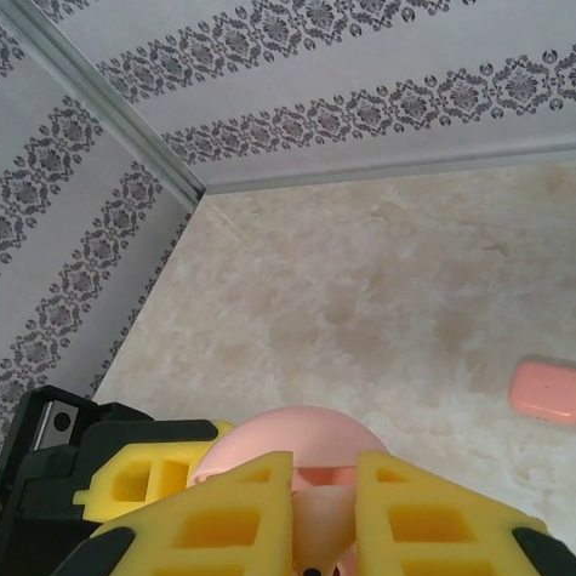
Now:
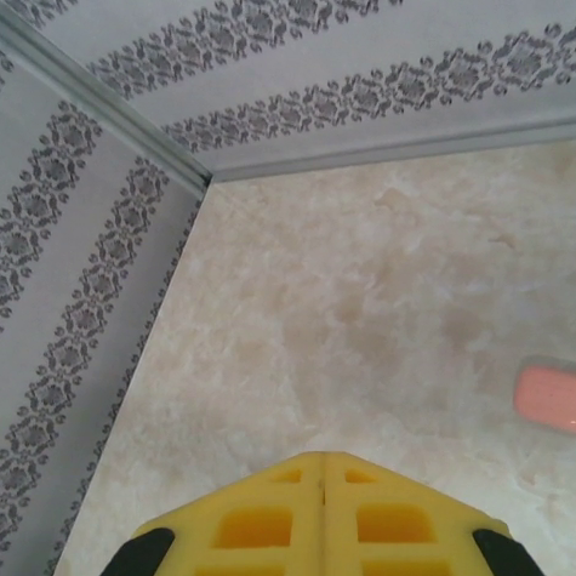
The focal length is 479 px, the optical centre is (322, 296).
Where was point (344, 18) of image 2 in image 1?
[358, 32]
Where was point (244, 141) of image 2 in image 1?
[243, 154]
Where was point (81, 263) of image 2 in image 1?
[64, 258]
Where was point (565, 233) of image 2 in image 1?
[557, 242]
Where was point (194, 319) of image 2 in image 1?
[176, 322]
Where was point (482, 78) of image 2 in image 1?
[481, 100]
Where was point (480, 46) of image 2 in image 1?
[482, 68]
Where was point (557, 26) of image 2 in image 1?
[554, 52]
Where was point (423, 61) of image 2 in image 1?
[428, 79]
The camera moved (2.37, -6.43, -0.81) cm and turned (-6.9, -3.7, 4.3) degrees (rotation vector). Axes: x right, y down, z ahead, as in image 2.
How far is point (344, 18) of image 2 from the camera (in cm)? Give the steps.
In image 1: (358, 32)
Lens distortion: small
With the camera's turn undone = (358, 32) rotated by (6.9, 3.7, -4.3) degrees = (369, -54)
Parallax in y = -54 − 18 = -72 px
Pixels from centre = -54 − 296 = -350 px
Depth = (focal length × move down − pixels from centre × move ahead) ÷ parallax = (479 × (-6.43) − (-350) × (-0.81)) ÷ (-72) = (-3079.97 − 283.5) ÷ (-72) = -3363.47 ÷ (-72) = 46.7 cm
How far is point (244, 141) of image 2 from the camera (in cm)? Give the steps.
In image 1: (243, 154)
Lens distortion: small
With the camera's turn undone = (243, 154) rotated by (6.9, 3.7, -4.3) degrees = (259, 96)
Parallax in y = 96 − 141 = -45 px
Pixels from centre = 96 − 296 = -200 px
Depth = (focal length × move down − pixels from centre × move ahead) ÷ parallax = (479 × (-6.43) − (-200) × (-0.81)) ÷ (-45) = (-3079.97 − 162) ÷ (-45) = -3241.97 ÷ (-45) = 72.0 cm
